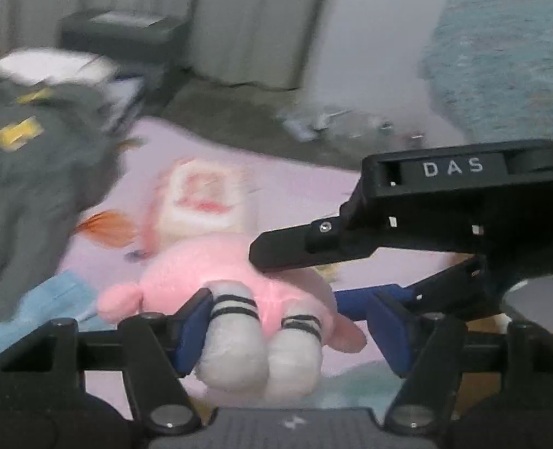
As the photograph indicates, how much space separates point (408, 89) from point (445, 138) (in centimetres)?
42.7

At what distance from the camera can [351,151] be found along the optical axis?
6.176 feet

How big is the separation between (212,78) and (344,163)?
107.6cm

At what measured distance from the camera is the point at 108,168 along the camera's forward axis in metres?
0.494

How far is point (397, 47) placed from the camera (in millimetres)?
1923

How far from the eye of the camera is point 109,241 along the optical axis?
0.436 m

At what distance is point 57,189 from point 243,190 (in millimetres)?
231

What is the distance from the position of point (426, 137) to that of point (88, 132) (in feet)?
5.868

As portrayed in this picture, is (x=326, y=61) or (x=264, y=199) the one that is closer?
(x=264, y=199)

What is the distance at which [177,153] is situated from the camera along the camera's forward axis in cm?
61.4

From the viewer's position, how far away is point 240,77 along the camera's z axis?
233.3 centimetres

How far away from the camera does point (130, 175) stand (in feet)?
1.758

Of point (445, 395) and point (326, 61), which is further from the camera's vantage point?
point (326, 61)

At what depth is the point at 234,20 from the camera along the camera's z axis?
6.981 feet

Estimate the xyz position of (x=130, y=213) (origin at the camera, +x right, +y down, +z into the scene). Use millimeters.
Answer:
(-180, -13, 482)

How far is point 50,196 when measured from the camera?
40.2cm

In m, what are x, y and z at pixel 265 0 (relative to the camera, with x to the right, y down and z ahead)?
(-0.075, -1.255, 2.050)

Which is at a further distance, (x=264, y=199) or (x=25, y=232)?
(x=264, y=199)

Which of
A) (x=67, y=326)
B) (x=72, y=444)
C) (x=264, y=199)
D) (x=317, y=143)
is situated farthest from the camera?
(x=317, y=143)

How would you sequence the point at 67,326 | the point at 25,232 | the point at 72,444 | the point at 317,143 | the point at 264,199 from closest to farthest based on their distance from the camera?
1. the point at 72,444
2. the point at 67,326
3. the point at 25,232
4. the point at 264,199
5. the point at 317,143

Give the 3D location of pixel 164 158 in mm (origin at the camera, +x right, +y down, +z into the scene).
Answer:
(-170, -98, 592)

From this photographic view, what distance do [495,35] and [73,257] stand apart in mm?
1701

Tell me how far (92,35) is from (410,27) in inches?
62.48
